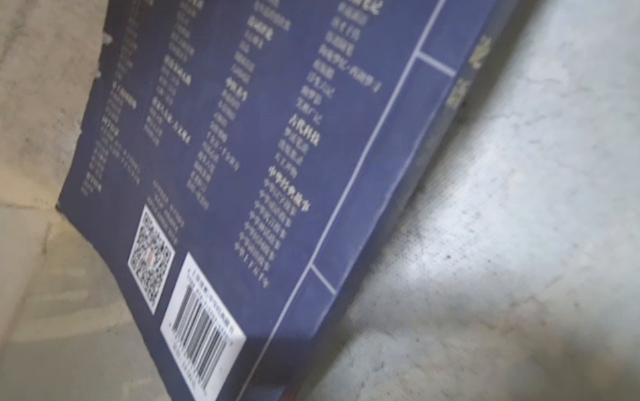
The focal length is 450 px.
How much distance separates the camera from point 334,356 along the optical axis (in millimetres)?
124

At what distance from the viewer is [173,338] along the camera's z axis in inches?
5.65

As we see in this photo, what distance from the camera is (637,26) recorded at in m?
0.073

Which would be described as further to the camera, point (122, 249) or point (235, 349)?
point (122, 249)

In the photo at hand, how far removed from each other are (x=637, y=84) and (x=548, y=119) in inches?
0.60

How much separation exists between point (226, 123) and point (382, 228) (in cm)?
5.2

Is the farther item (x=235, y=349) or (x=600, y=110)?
(x=235, y=349)

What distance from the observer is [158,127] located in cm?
13.9

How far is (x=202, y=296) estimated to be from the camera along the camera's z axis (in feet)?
0.438

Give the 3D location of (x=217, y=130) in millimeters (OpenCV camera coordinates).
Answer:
(-28, -18, 123)

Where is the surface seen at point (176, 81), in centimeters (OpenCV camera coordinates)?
(-4.3, -3.3, 13.2)

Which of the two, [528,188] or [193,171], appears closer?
[528,188]

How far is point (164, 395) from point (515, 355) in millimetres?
108

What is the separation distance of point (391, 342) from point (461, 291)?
0.023m

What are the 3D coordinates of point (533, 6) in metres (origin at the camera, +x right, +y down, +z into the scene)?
(0.041, -0.035, 0.083)

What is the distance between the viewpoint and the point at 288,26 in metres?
0.104

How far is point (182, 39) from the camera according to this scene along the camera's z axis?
0.129m

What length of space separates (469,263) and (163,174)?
0.093m

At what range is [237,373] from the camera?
0.417ft

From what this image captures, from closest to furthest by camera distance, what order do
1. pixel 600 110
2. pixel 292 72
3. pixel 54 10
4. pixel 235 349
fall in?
pixel 600 110 → pixel 292 72 → pixel 235 349 → pixel 54 10

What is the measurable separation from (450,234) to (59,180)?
0.494ft

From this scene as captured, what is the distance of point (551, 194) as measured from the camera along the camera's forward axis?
87 millimetres

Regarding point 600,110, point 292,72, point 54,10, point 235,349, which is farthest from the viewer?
point 54,10
